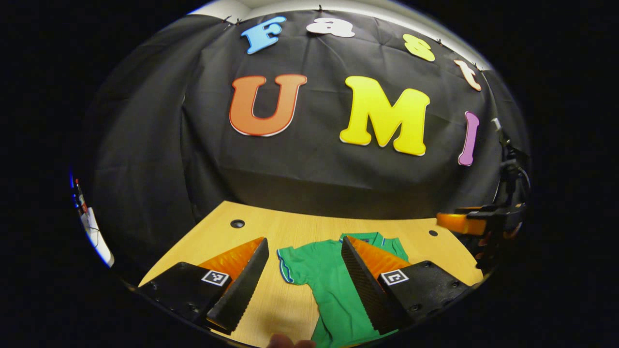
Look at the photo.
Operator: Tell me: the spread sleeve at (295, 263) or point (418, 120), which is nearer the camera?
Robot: The spread sleeve at (295, 263).
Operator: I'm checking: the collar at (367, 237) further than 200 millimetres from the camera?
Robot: Yes.
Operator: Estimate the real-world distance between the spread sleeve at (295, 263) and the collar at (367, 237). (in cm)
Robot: 27.8 centimetres.
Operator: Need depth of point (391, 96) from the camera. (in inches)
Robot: 17.5 inches.
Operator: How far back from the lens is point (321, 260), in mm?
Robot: 369 millimetres.
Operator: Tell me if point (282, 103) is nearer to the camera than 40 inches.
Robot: Yes.
